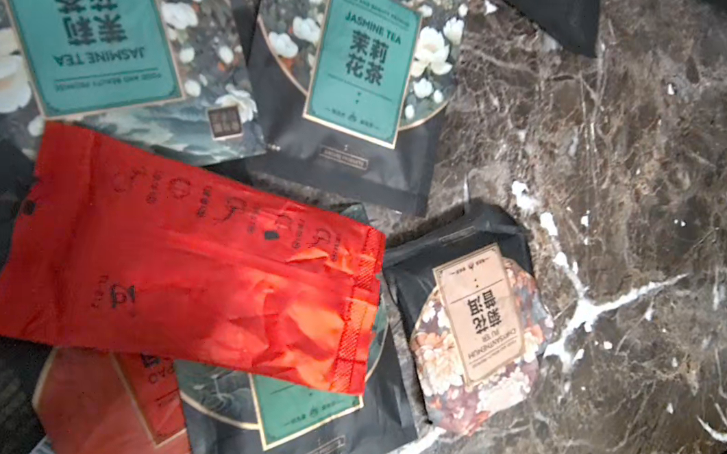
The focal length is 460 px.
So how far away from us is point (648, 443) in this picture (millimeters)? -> 252 millimeters.
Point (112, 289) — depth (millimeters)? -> 123 millimeters.
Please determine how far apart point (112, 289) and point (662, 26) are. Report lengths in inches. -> 12.7 inches.
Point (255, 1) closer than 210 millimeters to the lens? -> Yes.
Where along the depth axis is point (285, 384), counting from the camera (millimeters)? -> 149 millimeters.
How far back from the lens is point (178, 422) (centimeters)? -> 13.6 centimeters.
